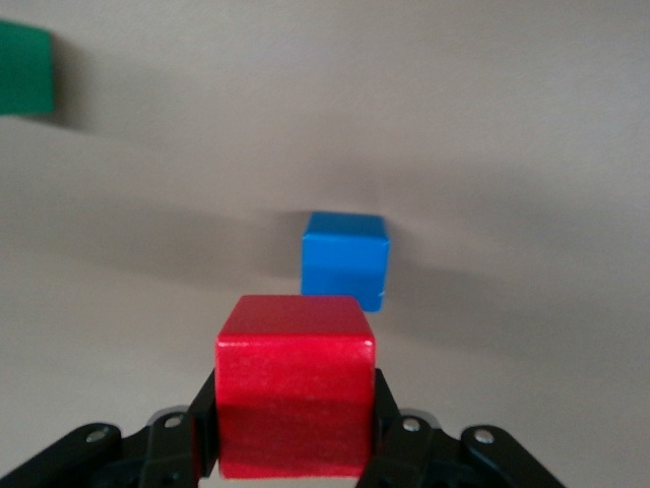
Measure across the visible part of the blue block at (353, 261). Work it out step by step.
Actual size: about 4.9 cm
Endpoints: (303, 256), (387, 265)
Size in the image = sqrt((387 - 303)^2 + (265 - 256)^2) = 84 px
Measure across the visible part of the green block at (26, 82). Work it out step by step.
Actual size: about 4.7 cm
Endpoints: (26, 26), (26, 113)
Size in the image = 113 - 26 = 87 px
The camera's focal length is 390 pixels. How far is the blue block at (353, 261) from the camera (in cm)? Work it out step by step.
Distance from the camera = focal length * actual size / size in the image = 390 * 4.9 / 84 = 22.8 cm
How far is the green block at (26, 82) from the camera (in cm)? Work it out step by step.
Distance from the camera = focal length * actual size / size in the image = 390 * 4.7 / 87 = 21.1 cm
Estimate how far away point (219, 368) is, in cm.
12.4
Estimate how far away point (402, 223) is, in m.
0.267
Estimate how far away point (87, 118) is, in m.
0.252
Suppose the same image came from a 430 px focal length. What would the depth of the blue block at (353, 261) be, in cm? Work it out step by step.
Distance from the camera = focal length * actual size / size in the image = 430 * 4.9 / 84 = 25.1 cm
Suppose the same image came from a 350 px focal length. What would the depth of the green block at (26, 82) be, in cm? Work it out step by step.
Distance from the camera = focal length * actual size / size in the image = 350 * 4.7 / 87 = 18.9 cm
